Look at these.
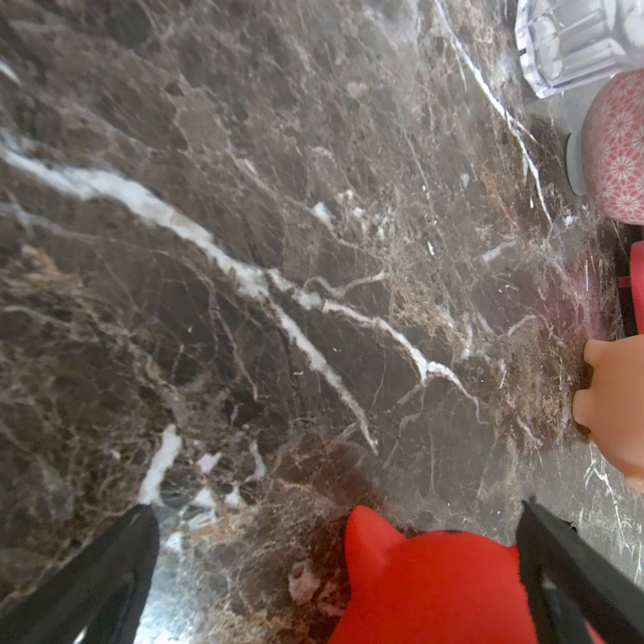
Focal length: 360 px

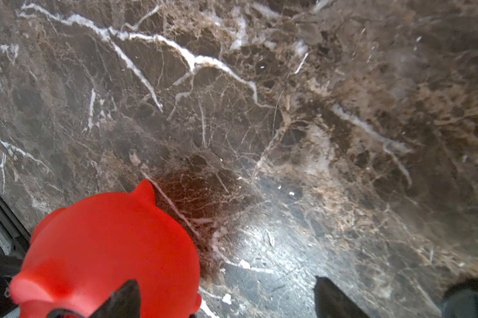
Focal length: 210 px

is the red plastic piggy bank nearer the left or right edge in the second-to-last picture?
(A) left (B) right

(B)

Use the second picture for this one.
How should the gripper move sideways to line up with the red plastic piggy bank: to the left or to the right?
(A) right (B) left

(B)

